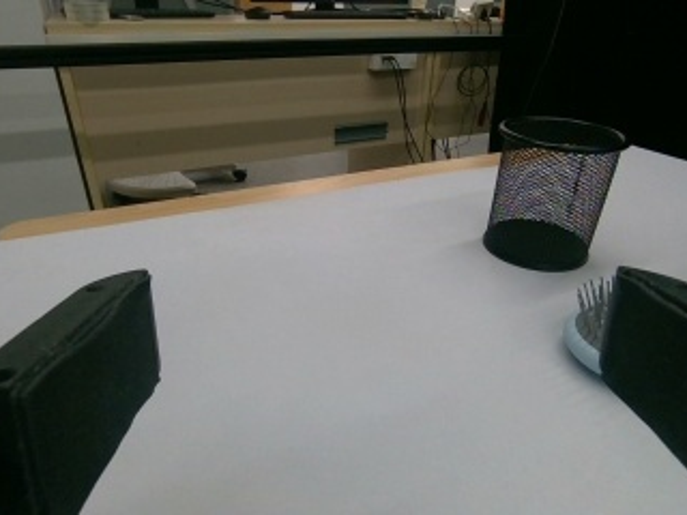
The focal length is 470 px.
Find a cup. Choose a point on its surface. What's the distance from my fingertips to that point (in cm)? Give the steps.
Where the fingertips would meet: at (369, 288), depth ≈ 11.4 cm
Cup: at (561, 151), depth ≈ 31.0 cm
Forward = object depth - fingertip depth = 31.0 - 11.4 = 19.6 cm
Right of the fingertips ≈ 14.5 cm
Down from the fingertips ≈ -7.9 cm
Distance = √(forward² + right² + down²) = √(19.6² + 14.5² + (-7.9)²) = 25.6 cm
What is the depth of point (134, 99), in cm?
131.7
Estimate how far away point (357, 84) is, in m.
1.57
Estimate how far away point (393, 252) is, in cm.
38.2
